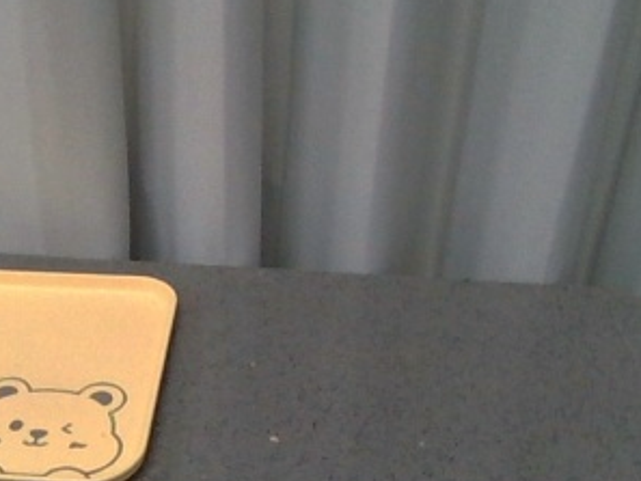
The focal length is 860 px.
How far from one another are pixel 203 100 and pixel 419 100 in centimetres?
16.9

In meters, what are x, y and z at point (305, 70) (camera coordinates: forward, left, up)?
(0.691, 0.014, 0.135)

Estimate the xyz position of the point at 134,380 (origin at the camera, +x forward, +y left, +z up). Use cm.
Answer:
(56.6, 12.5, -9.4)

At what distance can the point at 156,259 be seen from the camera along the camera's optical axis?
0.74m

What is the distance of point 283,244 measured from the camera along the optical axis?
762 mm

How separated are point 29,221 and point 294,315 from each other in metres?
0.24

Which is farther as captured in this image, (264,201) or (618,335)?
(264,201)

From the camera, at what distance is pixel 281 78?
2.279 feet

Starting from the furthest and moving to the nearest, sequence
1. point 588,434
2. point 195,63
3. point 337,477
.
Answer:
1. point 195,63
2. point 588,434
3. point 337,477

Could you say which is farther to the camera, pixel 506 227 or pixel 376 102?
pixel 506 227

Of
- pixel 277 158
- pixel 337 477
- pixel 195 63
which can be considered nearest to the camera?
pixel 337 477

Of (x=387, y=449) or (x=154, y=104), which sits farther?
(x=154, y=104)

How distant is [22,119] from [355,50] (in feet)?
0.85

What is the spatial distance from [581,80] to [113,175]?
363 millimetres

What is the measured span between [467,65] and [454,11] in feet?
0.15

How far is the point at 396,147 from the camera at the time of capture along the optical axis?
69.5cm

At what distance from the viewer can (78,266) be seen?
0.70m

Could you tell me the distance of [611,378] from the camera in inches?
24.41

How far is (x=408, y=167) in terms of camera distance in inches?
28.38

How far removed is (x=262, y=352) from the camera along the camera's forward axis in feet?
2.02

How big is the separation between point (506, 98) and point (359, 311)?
0.655ft

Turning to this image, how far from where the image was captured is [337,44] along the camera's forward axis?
26.38 inches

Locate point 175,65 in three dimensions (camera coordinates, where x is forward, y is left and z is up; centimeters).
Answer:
(65.6, 11.1, 13.4)
